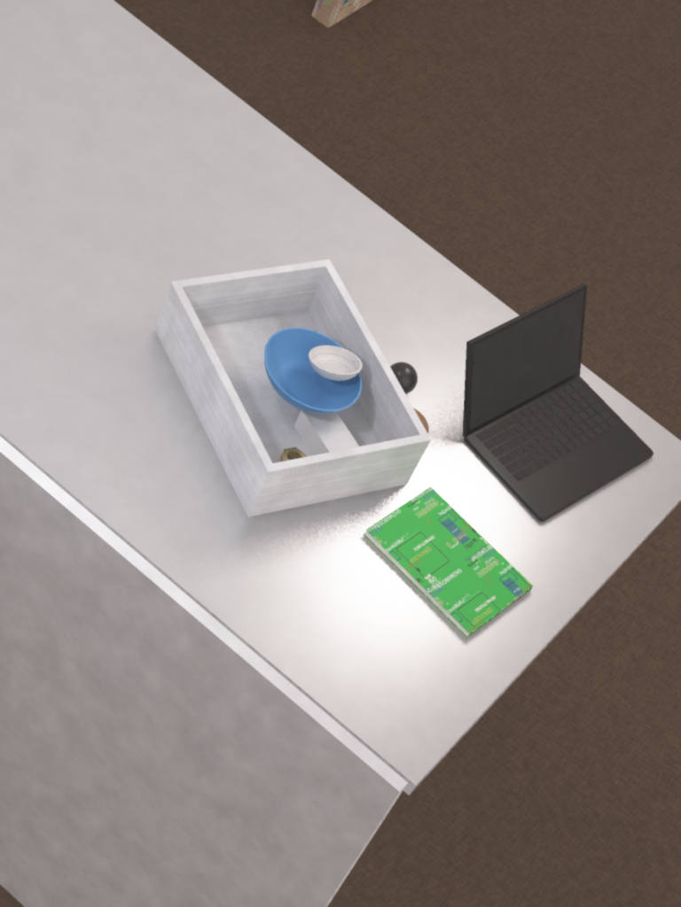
range to the ball near column 405, row 375: 3.48 metres
3D distance between the bowl near column 301, row 375 and the book near column 448, row 561: 0.40 metres
distance camera to the bowl near column 301, row 375: 3.41 metres
the book near column 448, row 561 depth from viewpoint: 3.31 metres
